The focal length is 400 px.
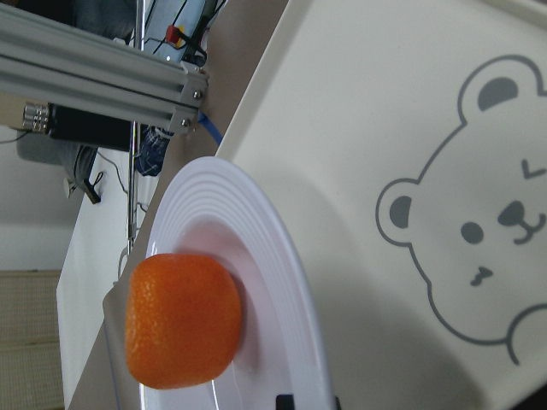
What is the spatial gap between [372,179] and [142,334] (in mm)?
146

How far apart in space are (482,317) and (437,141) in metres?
0.09

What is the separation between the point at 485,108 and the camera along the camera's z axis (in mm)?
179

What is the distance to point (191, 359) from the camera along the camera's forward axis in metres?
0.19

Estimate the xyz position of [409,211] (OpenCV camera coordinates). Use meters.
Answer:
(0.070, 0.004, 0.205)

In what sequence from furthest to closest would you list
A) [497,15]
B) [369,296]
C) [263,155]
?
[263,155] > [369,296] > [497,15]

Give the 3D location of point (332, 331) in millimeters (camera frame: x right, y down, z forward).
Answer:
(35, 77, 238)

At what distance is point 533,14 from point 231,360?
0.21 m

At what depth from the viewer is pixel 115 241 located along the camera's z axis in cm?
98.8

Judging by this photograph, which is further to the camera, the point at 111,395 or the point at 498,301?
the point at 111,395

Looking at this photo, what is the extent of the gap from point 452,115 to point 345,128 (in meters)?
0.07

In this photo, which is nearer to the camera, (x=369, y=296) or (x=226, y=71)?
(x=369, y=296)

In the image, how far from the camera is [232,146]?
344 millimetres

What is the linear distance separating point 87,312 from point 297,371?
119.2cm

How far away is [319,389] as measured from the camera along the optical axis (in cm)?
10.8

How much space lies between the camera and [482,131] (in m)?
0.18

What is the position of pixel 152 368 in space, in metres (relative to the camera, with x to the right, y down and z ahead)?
(-0.057, 0.078, 0.186)

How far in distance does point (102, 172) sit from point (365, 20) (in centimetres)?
109.4

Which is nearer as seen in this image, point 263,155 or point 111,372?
point 263,155

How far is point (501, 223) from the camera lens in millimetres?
169

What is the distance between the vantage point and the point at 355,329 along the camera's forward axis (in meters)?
0.23

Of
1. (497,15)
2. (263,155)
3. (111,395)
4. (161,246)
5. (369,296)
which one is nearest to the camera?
(497,15)

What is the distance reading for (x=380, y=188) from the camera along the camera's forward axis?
220 millimetres
